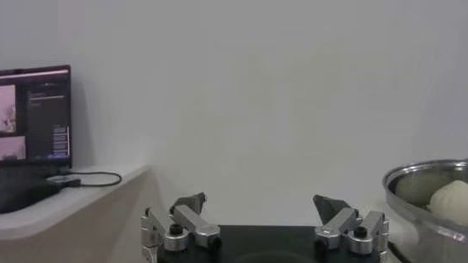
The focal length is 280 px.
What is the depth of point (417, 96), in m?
0.605
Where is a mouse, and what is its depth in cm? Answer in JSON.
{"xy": [11, 197], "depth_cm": 42.6}
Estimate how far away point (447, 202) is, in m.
0.406
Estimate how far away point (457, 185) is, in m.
0.414
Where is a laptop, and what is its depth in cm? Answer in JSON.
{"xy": [24, 135], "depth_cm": 67.9}
